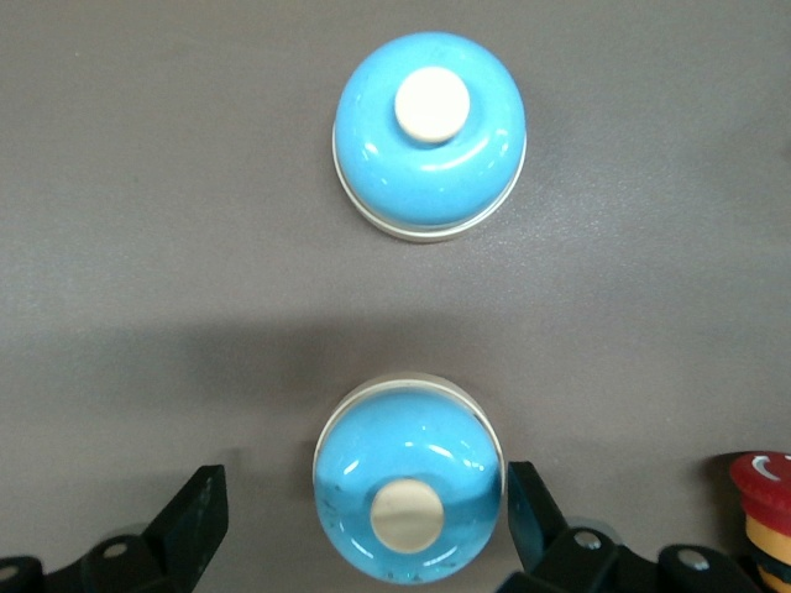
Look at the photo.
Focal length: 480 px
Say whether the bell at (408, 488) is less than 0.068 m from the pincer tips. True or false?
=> True
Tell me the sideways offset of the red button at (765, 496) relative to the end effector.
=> Right: 0.120 m
